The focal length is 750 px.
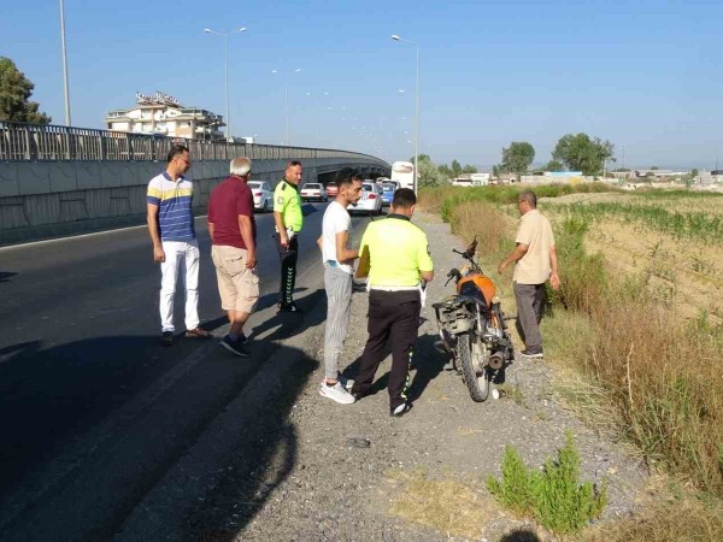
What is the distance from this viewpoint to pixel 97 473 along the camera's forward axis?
4.42 meters

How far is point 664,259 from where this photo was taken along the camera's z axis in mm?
18395

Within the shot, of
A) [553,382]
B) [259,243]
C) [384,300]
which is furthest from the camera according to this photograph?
[259,243]

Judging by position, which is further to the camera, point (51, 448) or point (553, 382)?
point (553, 382)

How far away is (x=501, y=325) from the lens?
689 cm

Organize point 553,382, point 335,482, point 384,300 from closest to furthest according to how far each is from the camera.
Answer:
point 335,482 → point 384,300 → point 553,382

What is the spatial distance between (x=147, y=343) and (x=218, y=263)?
1201 millimetres

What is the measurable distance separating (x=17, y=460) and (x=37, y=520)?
34.1 inches

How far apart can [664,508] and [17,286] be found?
9.66m

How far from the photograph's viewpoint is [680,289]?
13251 mm

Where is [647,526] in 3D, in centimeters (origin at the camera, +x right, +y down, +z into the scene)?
(147, 131, 389)

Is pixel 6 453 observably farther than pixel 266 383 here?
No

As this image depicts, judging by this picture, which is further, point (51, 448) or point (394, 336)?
point (394, 336)

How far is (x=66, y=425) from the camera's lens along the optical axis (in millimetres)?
5192

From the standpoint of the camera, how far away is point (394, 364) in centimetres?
570

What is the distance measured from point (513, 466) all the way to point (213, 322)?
5.43 meters

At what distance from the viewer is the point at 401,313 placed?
18.5ft

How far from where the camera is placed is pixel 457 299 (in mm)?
6329

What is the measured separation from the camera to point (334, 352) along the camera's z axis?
6.04 m

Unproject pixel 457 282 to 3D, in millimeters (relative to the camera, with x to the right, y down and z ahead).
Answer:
(916, 109, 7218)

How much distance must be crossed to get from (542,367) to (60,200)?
18.2 metres

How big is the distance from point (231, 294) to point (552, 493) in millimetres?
4135

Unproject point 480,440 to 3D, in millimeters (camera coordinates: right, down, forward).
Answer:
(832, 1188, 5298)
